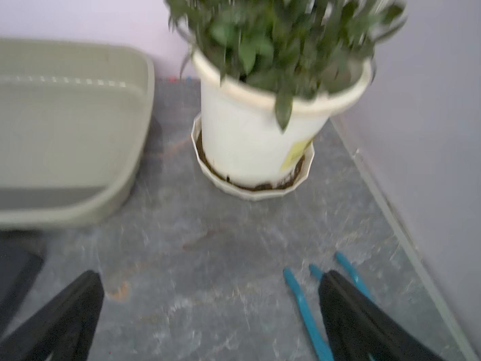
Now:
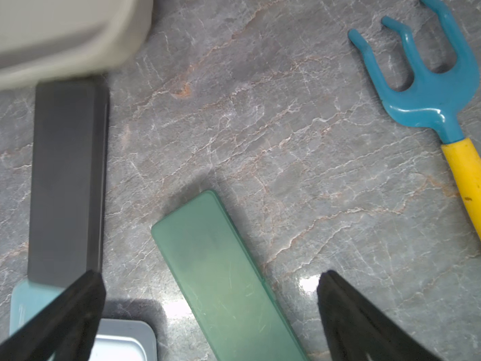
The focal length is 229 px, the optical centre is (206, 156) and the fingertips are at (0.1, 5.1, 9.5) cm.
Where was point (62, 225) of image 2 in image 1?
out of view
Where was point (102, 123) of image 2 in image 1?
[5, 312]
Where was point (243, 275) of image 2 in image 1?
out of view
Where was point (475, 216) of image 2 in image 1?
out of view
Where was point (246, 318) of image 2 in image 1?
out of view
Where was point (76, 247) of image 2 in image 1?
out of view
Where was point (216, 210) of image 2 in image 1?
out of view
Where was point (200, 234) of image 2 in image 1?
out of view
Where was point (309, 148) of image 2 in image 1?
out of view
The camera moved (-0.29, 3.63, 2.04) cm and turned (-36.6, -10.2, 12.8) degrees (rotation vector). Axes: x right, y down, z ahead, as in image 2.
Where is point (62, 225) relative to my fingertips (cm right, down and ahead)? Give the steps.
Match in image 1: out of view, so can't triangulate
Depth ≈ 23.5 cm
Right of the camera ≈ -14.8 cm
Down from the camera ≈ 6.6 cm
From the fingertips = (right, down, depth) − fingertips = (-14.8, 6.6, 23.5) − (0.1, 5.1, 9.5) = (-14.9, 1.5, 14.0) cm
Would closing now pinch that exact spot? no
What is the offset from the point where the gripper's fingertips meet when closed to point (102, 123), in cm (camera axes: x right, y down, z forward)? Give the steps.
Match in image 1: (5, 312)
Lens distortion: small, but non-square pixels can throw off triangulation
Depth ≈ 23.7 cm
Right of the camera ≈ -10.9 cm
Down from the camera ≈ -3.2 cm
From the fingertips = (right, down, depth) − fingertips = (-10.9, -3.2, 23.7) − (0.1, 5.1, 9.5) = (-11.0, -8.3, 14.2) cm
Would closing now pinch that exact spot? no
